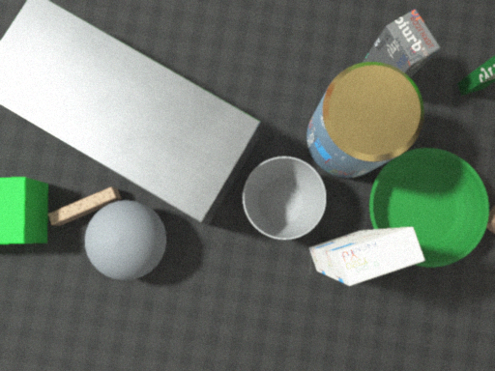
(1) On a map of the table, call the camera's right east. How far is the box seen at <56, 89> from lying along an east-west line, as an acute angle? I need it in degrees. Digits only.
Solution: 30
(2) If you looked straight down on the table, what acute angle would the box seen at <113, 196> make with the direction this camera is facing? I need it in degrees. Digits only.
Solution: 66
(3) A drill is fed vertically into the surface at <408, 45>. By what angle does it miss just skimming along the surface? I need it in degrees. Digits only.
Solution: 89
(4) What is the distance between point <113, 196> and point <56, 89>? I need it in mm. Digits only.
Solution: 103
